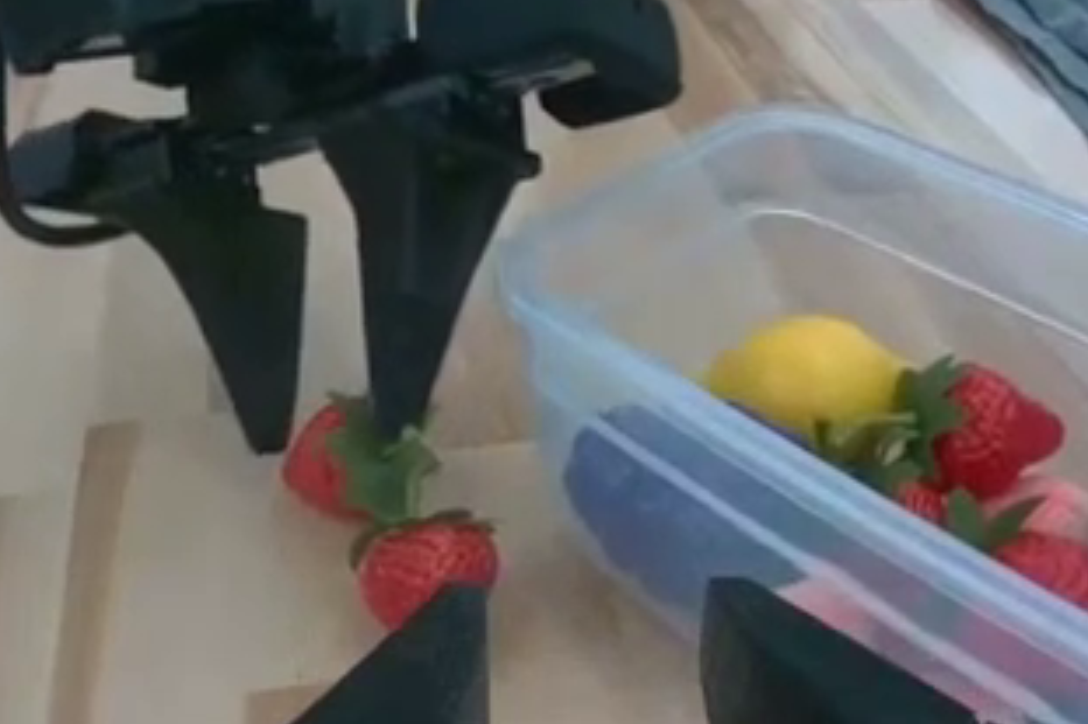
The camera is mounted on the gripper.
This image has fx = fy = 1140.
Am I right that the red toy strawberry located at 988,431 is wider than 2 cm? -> yes
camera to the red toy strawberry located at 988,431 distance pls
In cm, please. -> 27.1
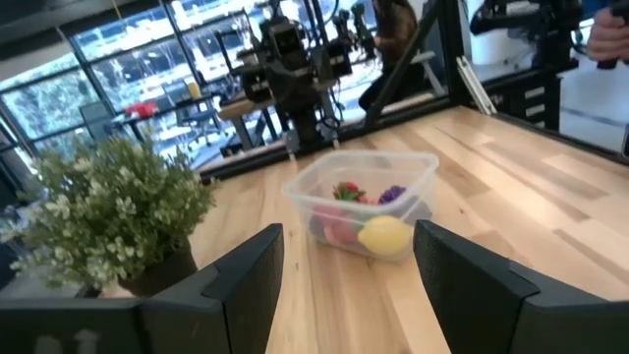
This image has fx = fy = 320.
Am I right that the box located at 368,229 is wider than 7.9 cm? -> yes
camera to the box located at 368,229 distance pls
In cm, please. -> 33.1
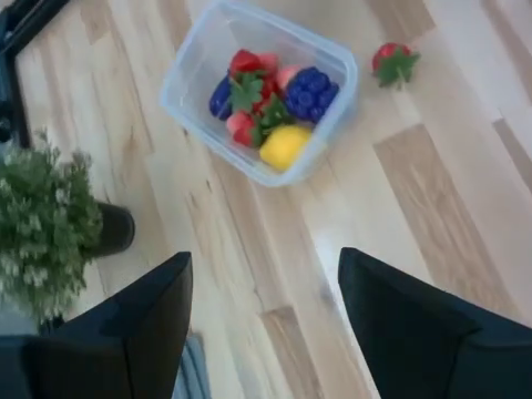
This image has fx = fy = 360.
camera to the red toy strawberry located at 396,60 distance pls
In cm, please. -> 30.4
